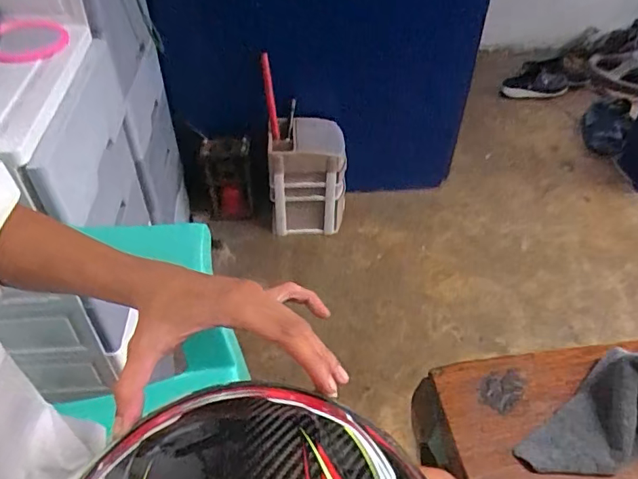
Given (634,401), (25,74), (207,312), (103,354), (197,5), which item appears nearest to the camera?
(207,312)

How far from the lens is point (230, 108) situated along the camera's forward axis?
1317mm

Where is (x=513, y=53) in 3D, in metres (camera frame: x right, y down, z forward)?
(0.849, -0.809, 2.236)

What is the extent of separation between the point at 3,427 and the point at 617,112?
2.07m

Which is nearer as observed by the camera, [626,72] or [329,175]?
[329,175]

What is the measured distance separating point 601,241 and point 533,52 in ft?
3.66

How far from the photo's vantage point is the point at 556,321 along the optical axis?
1.27m

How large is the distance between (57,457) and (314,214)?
102.5 centimetres

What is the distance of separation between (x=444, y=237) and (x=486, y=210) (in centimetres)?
14.7

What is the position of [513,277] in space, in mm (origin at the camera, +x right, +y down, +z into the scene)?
(522, 101, 1374)

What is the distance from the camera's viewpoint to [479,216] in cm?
152.6

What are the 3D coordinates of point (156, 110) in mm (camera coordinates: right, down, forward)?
(-371, -294, 1173)

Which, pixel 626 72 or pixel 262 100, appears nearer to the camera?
pixel 262 100

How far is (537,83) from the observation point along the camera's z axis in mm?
1986

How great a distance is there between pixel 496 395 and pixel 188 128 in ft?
3.54

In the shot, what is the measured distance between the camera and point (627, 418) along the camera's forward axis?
549 mm

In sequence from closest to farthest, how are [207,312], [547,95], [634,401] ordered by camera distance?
[207,312] → [634,401] → [547,95]

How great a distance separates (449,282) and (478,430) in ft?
2.62

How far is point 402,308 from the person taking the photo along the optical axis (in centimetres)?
133.2

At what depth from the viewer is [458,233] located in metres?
1.54

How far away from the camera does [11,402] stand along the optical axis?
0.38 metres

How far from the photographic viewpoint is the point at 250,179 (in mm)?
1370

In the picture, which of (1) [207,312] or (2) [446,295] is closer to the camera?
(1) [207,312]
